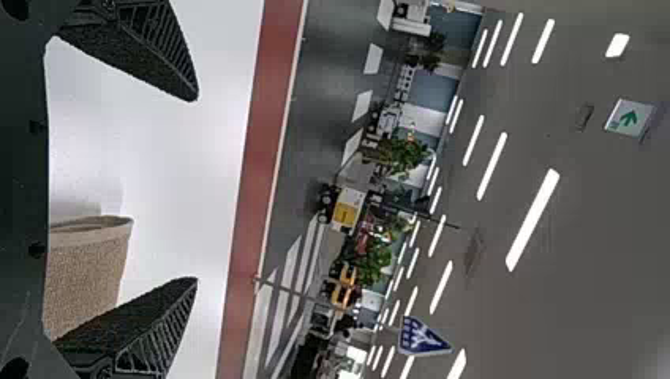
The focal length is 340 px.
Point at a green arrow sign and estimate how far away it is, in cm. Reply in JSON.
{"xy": [629, 117], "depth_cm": 240.2}
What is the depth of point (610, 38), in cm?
335.3
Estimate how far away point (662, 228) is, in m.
2.067
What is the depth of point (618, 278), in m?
2.295
